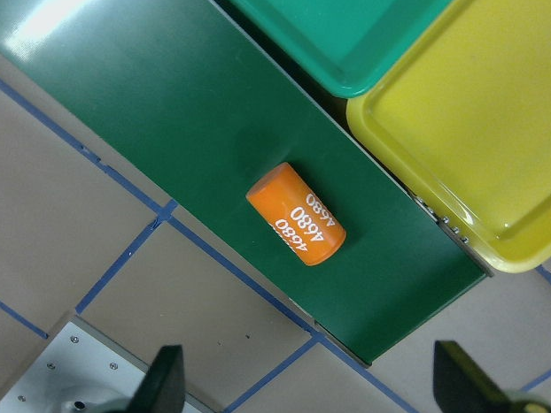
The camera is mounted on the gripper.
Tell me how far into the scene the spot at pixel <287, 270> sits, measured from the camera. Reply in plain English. The depth is 15.4in.
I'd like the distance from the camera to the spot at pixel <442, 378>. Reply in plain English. Its depth is about 5.4in.
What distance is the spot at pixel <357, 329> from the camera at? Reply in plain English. That's 16.0in.
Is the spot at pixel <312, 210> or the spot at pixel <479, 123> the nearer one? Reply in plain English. It looks like the spot at pixel <312, 210> is nearer.
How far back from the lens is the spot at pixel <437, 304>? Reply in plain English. About 15.5in from the camera.
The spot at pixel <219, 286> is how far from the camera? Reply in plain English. That's 19.2in.
